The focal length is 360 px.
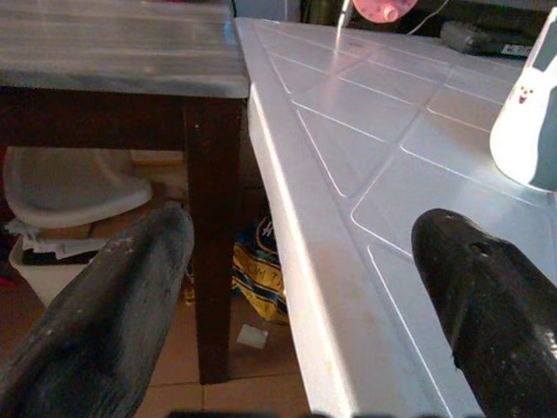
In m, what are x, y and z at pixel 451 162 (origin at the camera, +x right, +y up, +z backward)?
(0.128, 0.036, -0.268)

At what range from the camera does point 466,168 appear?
0.868ft

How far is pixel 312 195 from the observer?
0.209 metres

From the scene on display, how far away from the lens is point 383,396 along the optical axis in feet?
0.393

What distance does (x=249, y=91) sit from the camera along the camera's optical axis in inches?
13.60

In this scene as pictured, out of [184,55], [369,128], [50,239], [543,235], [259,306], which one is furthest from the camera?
[259,306]

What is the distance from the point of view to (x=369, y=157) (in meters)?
0.255

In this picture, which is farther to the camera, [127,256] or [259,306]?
[259,306]

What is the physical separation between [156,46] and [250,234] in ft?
1.852

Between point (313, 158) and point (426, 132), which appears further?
point (426, 132)

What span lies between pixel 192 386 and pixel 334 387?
0.774 m

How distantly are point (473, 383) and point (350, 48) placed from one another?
51.2 centimetres

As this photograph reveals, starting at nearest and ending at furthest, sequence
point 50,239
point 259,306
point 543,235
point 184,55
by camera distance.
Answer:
point 543,235
point 184,55
point 50,239
point 259,306

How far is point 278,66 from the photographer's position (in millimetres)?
391

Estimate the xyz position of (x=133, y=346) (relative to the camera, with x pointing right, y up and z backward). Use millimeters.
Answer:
(-28, -26, -67)

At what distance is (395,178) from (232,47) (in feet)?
0.965

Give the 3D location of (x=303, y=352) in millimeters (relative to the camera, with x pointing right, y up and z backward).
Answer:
(9, -65, -161)

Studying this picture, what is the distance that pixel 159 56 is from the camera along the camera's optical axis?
14.48 inches

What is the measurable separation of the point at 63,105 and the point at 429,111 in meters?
0.351

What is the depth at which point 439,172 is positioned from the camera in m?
0.253

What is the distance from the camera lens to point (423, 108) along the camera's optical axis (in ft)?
1.152

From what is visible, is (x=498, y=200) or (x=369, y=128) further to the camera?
(x=369, y=128)

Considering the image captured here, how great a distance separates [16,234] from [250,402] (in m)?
0.621
